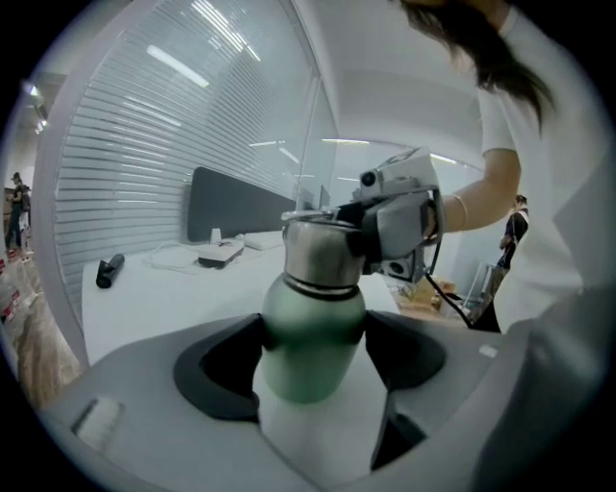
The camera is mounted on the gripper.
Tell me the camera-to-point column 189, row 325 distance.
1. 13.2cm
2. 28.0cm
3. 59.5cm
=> 1
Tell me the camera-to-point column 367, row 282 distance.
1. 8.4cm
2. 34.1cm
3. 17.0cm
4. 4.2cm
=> 2
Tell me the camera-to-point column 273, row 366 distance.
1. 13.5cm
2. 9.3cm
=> 2
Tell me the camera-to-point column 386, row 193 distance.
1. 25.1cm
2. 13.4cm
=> 2
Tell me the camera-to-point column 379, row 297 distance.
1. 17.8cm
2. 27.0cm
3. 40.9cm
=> 2
